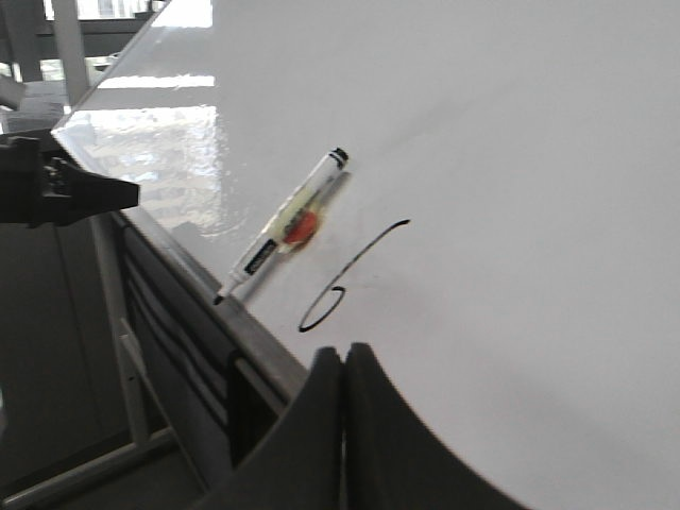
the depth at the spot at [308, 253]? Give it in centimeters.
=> 36.7
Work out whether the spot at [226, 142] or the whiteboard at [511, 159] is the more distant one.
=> spot at [226, 142]
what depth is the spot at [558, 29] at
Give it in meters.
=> 0.341
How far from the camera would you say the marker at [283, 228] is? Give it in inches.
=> 14.4
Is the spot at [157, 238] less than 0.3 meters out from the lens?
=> No.
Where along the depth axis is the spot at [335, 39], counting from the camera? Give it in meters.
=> 0.497
